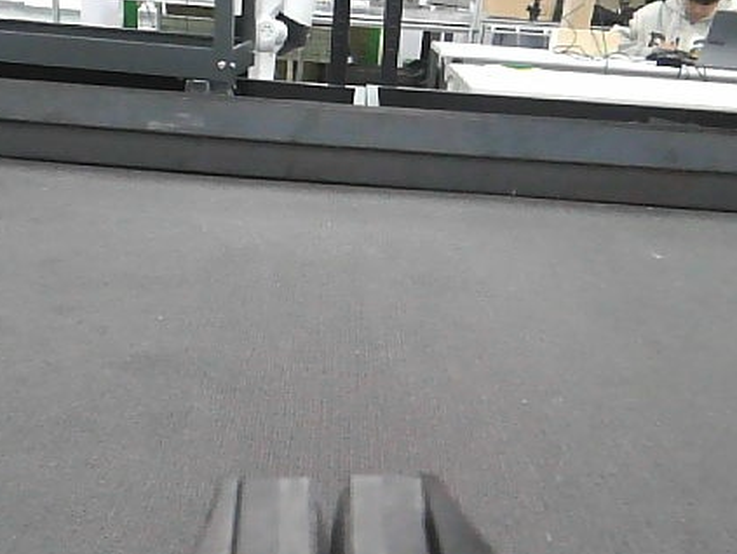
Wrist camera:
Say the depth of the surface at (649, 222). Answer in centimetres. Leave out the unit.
89.7
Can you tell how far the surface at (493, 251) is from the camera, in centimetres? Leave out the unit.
77.1
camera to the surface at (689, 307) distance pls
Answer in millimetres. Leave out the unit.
672
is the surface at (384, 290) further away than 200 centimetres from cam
no
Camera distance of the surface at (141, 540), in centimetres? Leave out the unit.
36.0
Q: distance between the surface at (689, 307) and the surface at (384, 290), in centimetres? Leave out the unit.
23.1
